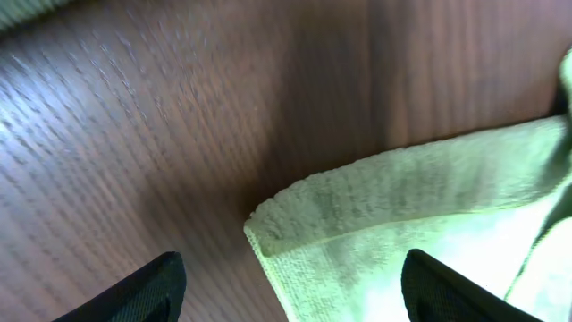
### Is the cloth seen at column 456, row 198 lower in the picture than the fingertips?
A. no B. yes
A

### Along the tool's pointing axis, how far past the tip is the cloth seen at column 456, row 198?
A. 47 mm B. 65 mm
B

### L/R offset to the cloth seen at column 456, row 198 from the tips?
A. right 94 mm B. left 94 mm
A

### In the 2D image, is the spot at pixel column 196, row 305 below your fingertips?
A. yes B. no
A

